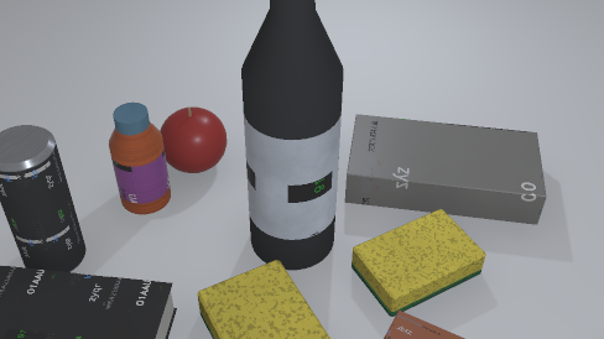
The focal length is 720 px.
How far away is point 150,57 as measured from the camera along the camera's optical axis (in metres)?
0.869

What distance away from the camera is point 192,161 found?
0.685 metres

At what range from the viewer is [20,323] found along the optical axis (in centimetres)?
54.8

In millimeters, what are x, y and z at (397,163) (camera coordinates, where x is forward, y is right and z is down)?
(676, 90, -5)

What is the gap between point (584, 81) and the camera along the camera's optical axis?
0.840 m

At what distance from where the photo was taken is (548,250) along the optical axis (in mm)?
651

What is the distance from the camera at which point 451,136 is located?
0.706 metres

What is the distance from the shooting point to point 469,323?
593mm

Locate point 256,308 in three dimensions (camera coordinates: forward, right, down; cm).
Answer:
(56.6, -3.5, 10.9)

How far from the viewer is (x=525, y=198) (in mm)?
652

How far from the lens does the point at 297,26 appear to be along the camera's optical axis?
1.597ft
